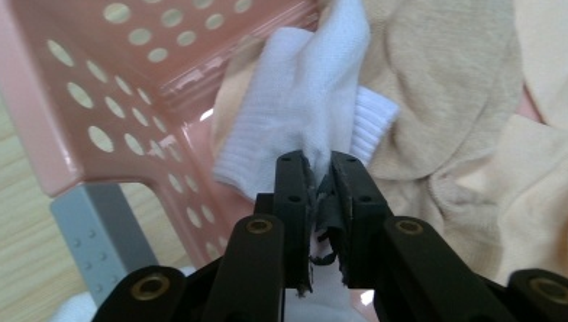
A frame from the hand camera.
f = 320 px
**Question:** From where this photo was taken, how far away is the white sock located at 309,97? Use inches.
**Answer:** 3.7 inches

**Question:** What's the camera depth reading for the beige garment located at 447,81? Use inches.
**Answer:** 5.1 inches

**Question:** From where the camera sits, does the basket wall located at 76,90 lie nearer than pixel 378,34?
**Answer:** yes

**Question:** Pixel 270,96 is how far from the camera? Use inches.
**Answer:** 4.8 inches

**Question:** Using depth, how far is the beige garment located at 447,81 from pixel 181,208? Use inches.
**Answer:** 4.6 inches

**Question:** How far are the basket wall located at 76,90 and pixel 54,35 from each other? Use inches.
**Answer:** 0.8 inches

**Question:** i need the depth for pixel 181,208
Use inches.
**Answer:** 4.6 inches

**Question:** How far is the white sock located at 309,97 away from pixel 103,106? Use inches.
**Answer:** 2.7 inches

